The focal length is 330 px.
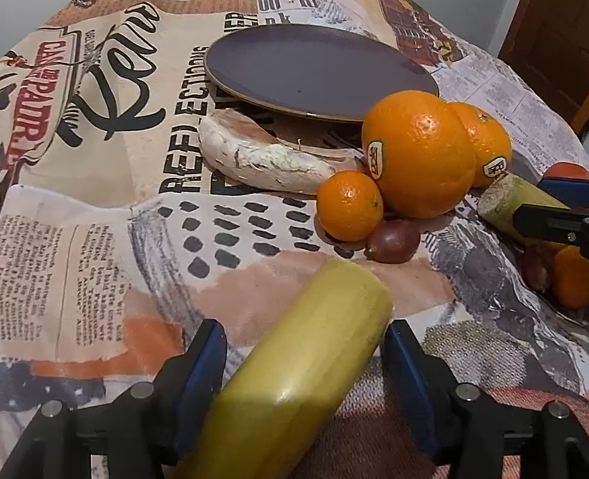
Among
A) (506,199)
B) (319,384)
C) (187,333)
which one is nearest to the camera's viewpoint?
(319,384)

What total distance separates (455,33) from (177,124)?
81.59 inches

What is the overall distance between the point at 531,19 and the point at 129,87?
2.26 metres

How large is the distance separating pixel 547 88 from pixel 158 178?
2.22 meters

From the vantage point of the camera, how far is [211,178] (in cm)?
18.0

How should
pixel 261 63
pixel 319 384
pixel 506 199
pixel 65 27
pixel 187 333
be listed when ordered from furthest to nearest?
pixel 65 27 > pixel 261 63 > pixel 506 199 > pixel 187 333 > pixel 319 384

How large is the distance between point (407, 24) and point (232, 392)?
1.619 feet

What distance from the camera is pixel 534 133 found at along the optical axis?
0.26 m

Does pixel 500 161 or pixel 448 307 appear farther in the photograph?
pixel 500 161

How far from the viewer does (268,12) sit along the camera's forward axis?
36.6 centimetres

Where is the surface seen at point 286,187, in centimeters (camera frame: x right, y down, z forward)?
(-0.4, -2.6, 16.8)

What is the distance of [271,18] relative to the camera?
354 mm

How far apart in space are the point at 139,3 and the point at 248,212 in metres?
0.37

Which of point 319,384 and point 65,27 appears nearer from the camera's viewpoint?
point 319,384

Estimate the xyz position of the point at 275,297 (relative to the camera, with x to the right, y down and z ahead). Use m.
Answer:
(-0.008, 0.023, 0.132)

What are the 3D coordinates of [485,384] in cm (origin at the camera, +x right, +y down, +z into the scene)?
(7.5, 5.7, 10.6)

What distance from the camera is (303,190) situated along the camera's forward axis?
0.552 feet

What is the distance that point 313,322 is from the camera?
100mm

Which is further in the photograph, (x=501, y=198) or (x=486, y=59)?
(x=486, y=59)

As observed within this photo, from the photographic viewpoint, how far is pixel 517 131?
25.4 centimetres

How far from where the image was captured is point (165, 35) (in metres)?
0.30

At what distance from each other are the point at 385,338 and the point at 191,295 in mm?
80

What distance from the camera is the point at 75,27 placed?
0.30 meters
